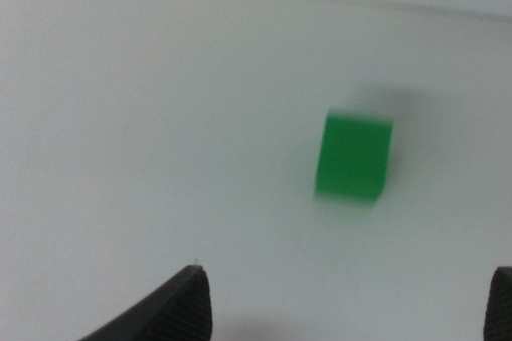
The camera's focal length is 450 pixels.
Tell me the sideways distance I'd have to cover to line up with the green cube.
1.9 cm right
Quick one: depth of the green cube?
Approximately 32.4 cm
